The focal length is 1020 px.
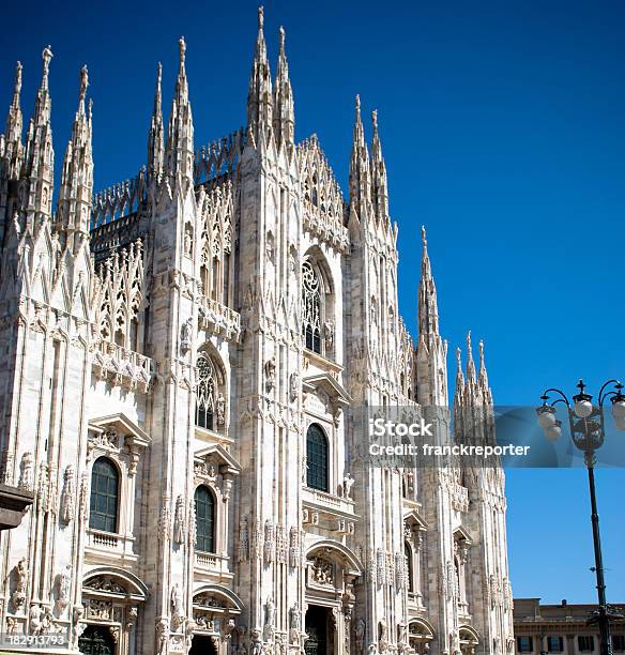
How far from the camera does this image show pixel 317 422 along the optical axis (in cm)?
3994

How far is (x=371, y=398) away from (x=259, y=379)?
8.06 metres

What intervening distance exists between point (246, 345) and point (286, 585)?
27.6 ft

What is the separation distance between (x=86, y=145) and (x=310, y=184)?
14040 mm

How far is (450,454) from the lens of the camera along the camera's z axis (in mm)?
48094

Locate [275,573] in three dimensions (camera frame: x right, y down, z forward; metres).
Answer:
(-1.24, 8.24, 34.19)

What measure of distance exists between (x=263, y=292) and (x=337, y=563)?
1070cm

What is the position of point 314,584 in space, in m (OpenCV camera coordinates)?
(0.06, 9.38, 37.12)

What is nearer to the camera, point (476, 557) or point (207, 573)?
point (207, 573)

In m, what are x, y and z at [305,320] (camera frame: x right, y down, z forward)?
(-0.28, -0.28, 41.16)

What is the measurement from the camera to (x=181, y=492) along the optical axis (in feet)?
102

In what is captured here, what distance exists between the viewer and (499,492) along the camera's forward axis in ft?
172

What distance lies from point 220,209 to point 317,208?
6894 millimetres

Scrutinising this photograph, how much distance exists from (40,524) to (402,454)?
67.1ft

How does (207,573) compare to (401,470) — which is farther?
(401,470)

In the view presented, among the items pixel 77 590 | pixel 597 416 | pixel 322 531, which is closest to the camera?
pixel 597 416

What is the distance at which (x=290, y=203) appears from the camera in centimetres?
3978

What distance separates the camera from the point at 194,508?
3209 cm

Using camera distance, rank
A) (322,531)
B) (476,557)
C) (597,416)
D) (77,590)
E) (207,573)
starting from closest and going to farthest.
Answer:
(597,416) → (77,590) → (207,573) → (322,531) → (476,557)

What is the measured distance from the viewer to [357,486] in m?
40.8

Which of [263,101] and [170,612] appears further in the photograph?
[263,101]

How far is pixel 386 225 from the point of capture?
46.9 meters

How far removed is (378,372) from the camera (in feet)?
141
